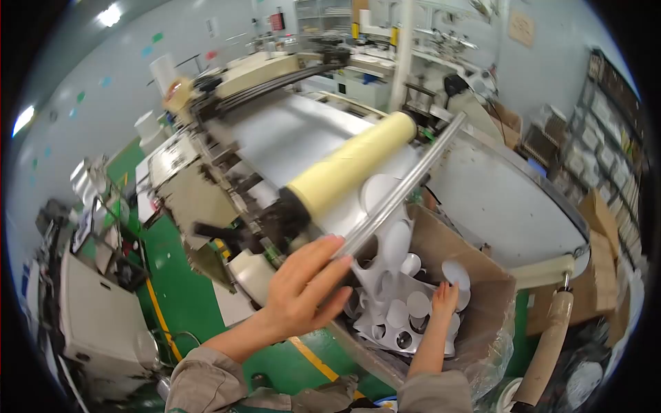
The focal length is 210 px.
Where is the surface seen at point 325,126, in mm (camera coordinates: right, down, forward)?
(-18, -252, 622)

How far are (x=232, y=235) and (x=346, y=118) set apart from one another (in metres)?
0.503

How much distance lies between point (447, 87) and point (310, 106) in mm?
816

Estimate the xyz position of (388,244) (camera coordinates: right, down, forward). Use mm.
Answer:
(140, 88, 503)

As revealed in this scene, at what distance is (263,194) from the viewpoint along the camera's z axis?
459 mm

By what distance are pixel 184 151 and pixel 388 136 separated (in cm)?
49.7

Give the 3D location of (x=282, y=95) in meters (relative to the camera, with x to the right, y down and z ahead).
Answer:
(-0.208, -0.472, 0.788)

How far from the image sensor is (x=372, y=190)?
45.1cm

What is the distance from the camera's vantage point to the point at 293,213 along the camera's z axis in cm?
35.7

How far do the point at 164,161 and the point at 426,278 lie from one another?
1095 millimetres

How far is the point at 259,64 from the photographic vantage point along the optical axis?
2.149ft

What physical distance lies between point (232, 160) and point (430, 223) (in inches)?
29.09

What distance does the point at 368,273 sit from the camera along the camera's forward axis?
45.6 centimetres

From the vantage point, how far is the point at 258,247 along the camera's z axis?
33.6cm

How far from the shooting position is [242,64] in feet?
2.212

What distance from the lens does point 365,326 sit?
656 mm

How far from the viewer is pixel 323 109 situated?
0.675 meters
